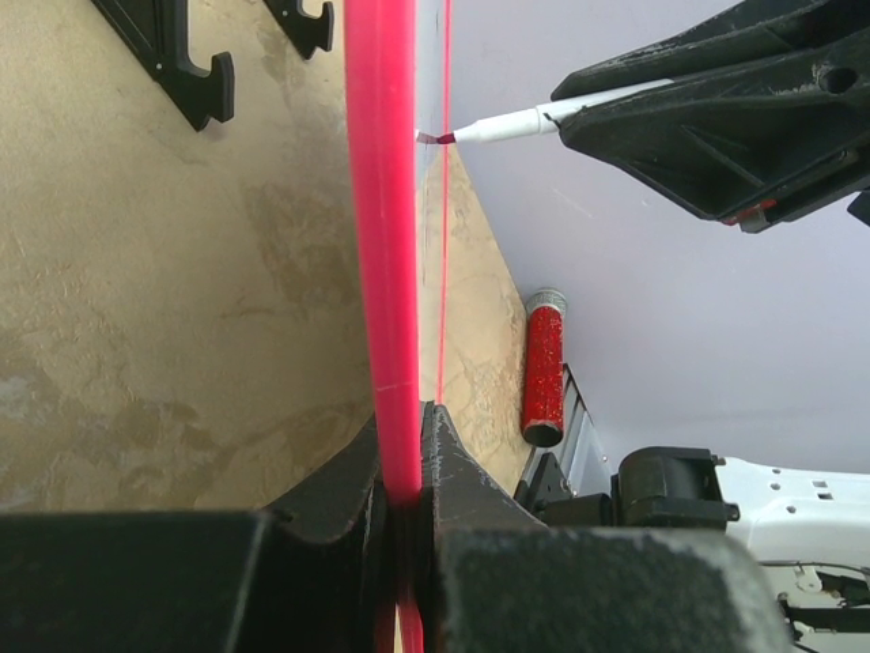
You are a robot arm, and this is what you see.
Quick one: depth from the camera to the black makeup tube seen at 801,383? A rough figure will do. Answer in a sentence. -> I can't answer that: there isn't a black makeup tube in the photo.
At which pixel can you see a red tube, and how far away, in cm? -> 544,374, 56 centimetres
